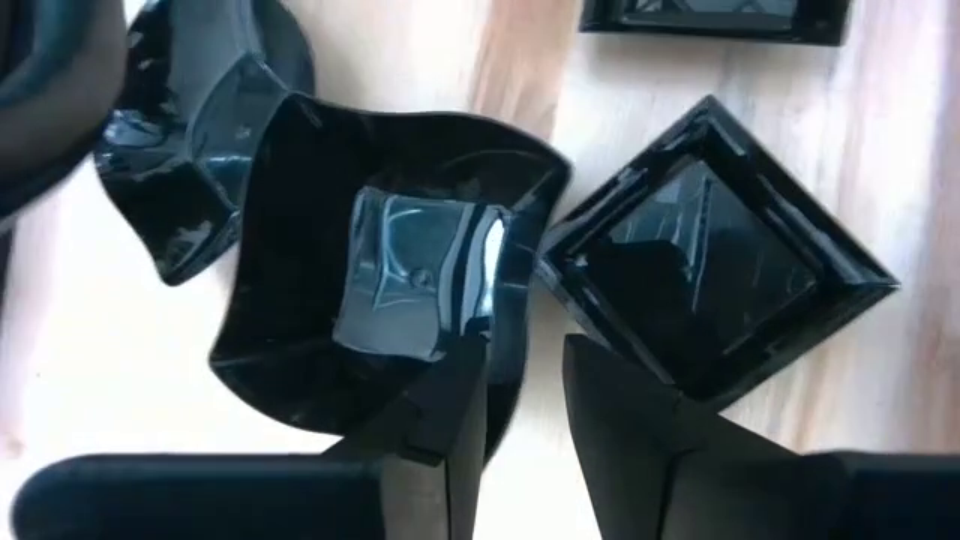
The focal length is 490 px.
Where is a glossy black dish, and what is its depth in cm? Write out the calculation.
Pixel: (705, 269)
Opposite edges: (614, 177), (794, 357)
Size in the image = sqrt((794 - 614)^2 + (357 - 177)^2) = 255 px
Actual size: about 6.6 cm
Distance = focal length * actual size / size in the image = 490 * 6.6 / 255 = 12.7 cm
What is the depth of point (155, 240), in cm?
16.1
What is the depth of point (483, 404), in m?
0.093
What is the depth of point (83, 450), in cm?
19.8
